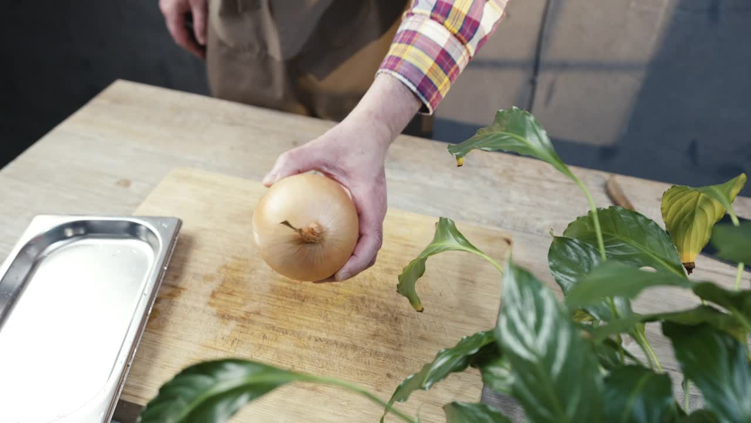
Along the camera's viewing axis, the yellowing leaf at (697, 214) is 584 millimetres out.
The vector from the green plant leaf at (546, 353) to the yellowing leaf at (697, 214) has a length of 261 millimetres.
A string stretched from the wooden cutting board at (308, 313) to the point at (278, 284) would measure 58 millimetres.
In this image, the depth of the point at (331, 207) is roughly 745 millimetres.
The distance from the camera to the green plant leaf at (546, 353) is 402 millimetres.
